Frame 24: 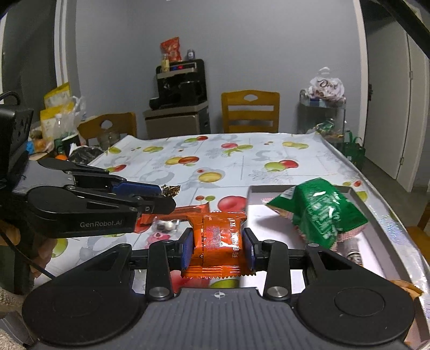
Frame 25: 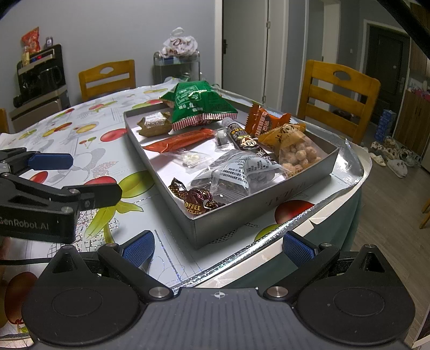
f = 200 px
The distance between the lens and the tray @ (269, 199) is 0.17 m.
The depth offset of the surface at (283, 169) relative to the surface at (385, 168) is -1.45 m.
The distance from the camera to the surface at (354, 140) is 0.79 m.
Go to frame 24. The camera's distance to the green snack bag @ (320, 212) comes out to 0.21 m.
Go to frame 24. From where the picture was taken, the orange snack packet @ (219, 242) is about 0.13 m away.
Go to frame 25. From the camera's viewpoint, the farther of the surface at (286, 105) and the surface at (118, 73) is the surface at (286, 105).
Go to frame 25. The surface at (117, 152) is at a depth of 0.28 m.
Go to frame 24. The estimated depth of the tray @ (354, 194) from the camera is 0.29 m.
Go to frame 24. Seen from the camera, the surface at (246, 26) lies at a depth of 1.18 m.
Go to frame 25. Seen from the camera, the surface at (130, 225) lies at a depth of 0.17 m.
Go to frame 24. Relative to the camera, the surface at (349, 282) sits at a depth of 0.05 m.
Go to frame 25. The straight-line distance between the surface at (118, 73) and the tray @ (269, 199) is 1.47 m.
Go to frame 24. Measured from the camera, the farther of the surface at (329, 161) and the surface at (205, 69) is the surface at (205, 69).
